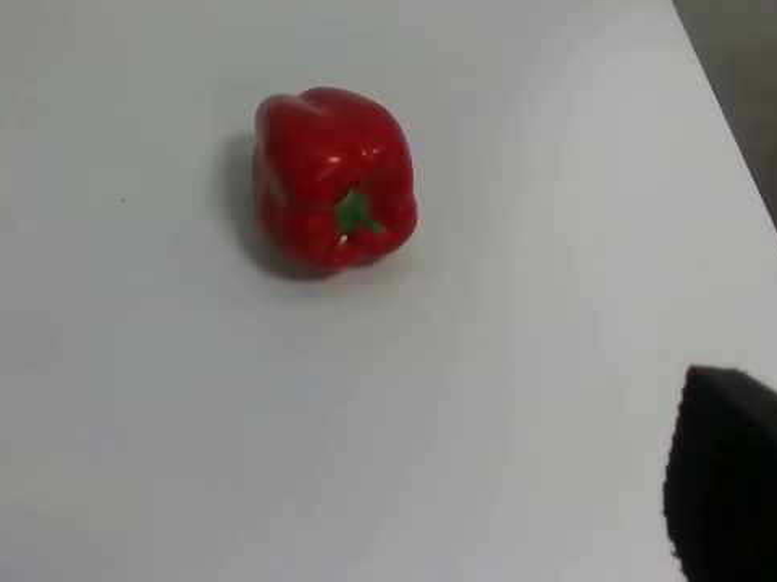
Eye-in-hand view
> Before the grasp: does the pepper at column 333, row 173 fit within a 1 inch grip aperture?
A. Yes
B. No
B.
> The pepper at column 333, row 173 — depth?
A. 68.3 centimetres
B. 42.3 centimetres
B.
